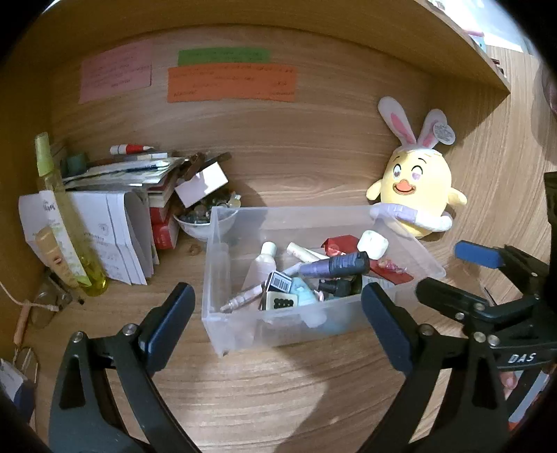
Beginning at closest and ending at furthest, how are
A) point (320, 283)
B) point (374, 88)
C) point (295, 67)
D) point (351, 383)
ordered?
point (351, 383)
point (320, 283)
point (295, 67)
point (374, 88)

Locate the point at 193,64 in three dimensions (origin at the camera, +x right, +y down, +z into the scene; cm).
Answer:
(-13.2, -24.7, 24.1)

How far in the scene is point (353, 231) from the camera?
1.097ft

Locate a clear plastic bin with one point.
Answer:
(296, 210)

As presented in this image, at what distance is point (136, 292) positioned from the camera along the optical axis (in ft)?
0.74

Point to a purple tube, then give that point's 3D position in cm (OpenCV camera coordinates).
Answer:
(334,267), at (6.4, 4.7, 23.4)

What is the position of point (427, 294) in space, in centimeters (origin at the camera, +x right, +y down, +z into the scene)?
(9.6, 4.4, 10.8)

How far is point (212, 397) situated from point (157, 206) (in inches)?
9.13

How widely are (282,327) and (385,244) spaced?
0.581 feet

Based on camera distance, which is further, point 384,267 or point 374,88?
point 374,88

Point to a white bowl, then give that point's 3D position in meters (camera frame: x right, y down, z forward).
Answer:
(202, 227), at (-0.104, 0.002, 0.279)

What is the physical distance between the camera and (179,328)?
80 millimetres

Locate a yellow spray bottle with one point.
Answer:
(59,209)

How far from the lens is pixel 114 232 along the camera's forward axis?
0.19 metres

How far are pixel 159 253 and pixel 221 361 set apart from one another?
0.20 metres

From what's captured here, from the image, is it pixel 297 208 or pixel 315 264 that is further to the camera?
pixel 297 208

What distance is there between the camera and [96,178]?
193 millimetres

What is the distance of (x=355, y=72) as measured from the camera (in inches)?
11.73

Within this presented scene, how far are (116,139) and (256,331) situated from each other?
0.36 m

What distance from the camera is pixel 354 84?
12.28 inches

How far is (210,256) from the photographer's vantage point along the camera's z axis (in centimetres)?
19.0
